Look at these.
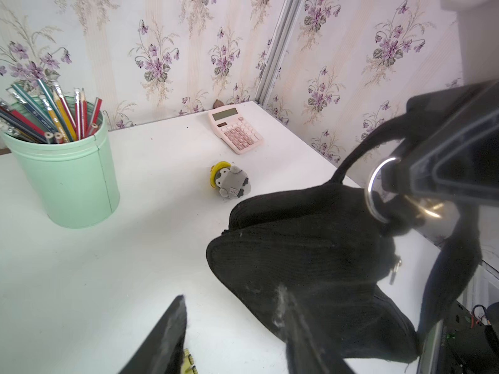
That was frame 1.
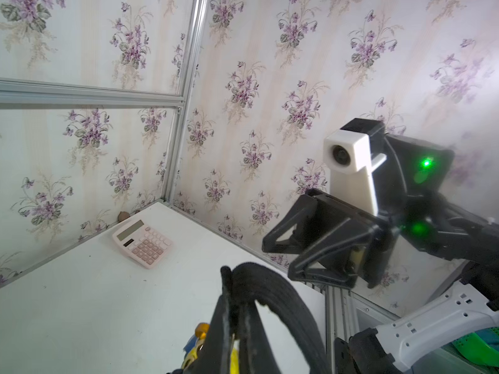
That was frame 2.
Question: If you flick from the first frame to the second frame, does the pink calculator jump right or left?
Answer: Left.

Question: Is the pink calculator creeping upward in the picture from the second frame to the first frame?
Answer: Yes.

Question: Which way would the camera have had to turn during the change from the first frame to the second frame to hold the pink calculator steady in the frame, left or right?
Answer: Left.

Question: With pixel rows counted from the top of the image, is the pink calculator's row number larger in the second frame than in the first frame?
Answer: Yes.

